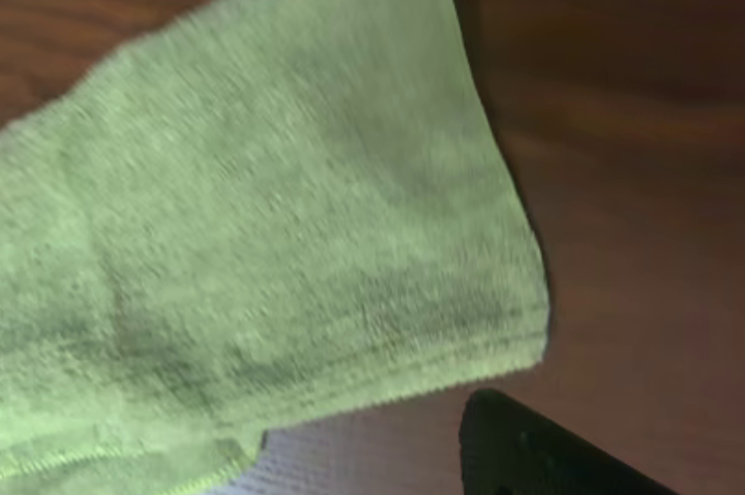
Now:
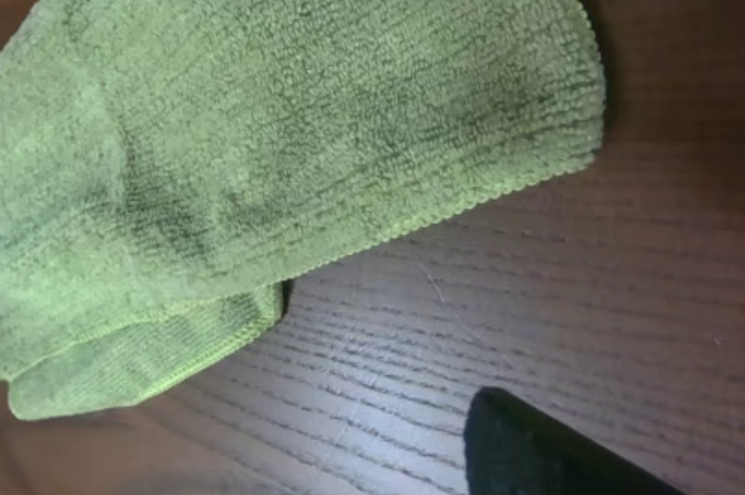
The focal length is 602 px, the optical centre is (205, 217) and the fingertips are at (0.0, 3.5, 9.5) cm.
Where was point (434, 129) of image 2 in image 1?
[432, 323]
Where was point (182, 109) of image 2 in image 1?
[187, 262]
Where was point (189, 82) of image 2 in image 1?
[201, 240]
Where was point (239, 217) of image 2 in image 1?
[249, 374]
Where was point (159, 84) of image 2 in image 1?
[163, 233]
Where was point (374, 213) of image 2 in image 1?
[380, 386]
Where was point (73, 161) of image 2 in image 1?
[36, 286]
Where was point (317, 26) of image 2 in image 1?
[336, 219]
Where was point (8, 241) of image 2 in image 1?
out of view
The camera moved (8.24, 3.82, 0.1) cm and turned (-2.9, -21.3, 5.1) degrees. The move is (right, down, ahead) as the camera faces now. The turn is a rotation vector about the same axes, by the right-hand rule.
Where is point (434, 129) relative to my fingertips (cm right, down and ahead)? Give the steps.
Same point in image 1: (432, 323)
Lens distortion: small
With the camera's turn undone = (432, 323) rotated by (2.9, 21.3, -5.1) degrees = (753, 277)
Parallax in x = 753 - 434 = 319 px
Pixels from centre = 753 - 205 = 548 px
Depth = (focal length * move right - pixels from centre * move ahead) / parallax = (602 * 8.24 - 548 * 0.1) / 319 = (4960.48 - 54.8) / 319 = 4905.68 / 319 = 15.4 cm
Right of the camera = (x - centre x) * depth / focal length = (434 - 205) * 15.4 / 602 = 5.9 cm
Down from the camera = (y - centre y) * depth / focal length = (129 - 217) * 15.4 / 602 = -2.3 cm
Offset = (right, down, depth) - fingertips = (5.9, -2.3, 15.4) - (0.0, 3.5, 9.5) = (5.9, -5.8, 5.9) cm
Would closing now pinch that exact spot? no
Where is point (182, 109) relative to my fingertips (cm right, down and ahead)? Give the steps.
Same point in image 1: (187, 262)
Lens distortion: small
With the camera's turn undone = (187, 262) rotated by (2.9, 21.3, -5.1) degrees = (422, 224)
Parallax in x = 422 - 182 = 240 px
Pixels from centre = 422 - 205 = 217 px
Depth = (focal length * move right - pixels from centre * move ahead) / parallax = (602 * 8.24 - 217 * 0.1) / 240 = (4960.48 - 21.7) / 240 = 4938.78 / 240 = 20.6 cm
Right of the camera = (x - centre x) * depth / focal length = (182 - 205) * 20.6 / 602 = -0.8 cm
Down from the camera = (y - centre y) * depth / focal length = (109 - 217) * 20.6 / 602 = -3.7 cm
Offset = (right, down, depth) - fingertips = (-0.8, -3.7, 20.6) - (0.0, 3.5, 9.5) = (-0.8, -7.2, 11.1) cm
Would closing now pinch that exact spot? no
